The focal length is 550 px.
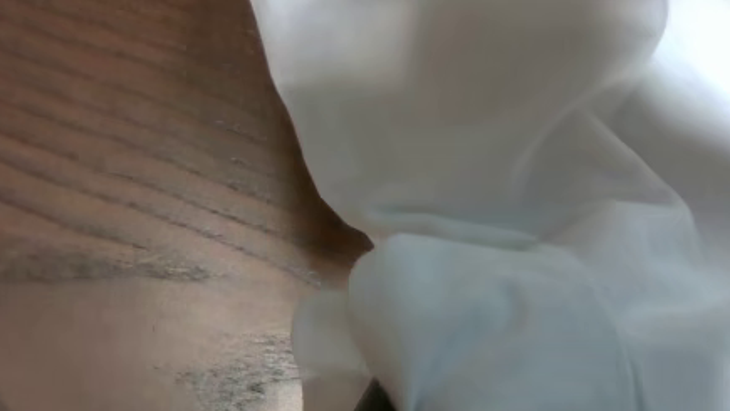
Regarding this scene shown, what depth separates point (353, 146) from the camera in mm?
149

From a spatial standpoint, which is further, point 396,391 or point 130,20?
point 130,20

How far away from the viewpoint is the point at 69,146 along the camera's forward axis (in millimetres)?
146

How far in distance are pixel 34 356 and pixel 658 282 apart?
18.0cm

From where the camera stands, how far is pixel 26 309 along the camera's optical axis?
5.96 inches

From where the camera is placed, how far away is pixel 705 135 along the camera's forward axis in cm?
15.5

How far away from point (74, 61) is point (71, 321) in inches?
2.71

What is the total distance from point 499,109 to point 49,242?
12.6 centimetres

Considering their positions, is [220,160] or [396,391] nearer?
[396,391]

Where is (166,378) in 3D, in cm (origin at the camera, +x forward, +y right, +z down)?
(15.6, -5.5, 4.8)

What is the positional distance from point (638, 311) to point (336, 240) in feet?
0.303

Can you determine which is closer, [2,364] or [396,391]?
[396,391]

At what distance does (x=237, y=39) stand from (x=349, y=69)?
0.030 m

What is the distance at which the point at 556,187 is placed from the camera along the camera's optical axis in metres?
0.156

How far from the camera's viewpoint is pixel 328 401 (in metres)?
0.159

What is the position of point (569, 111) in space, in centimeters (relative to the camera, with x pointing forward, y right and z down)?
(15.0, 5.8, -2.7)

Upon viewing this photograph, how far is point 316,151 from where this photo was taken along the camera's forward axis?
0.487ft

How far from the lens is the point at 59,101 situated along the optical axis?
0.474 ft

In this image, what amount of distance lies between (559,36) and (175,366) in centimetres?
14.1

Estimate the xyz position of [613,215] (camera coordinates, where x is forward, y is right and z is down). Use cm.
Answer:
(15.7, 7.4, 0.3)

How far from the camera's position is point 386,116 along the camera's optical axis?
149 millimetres
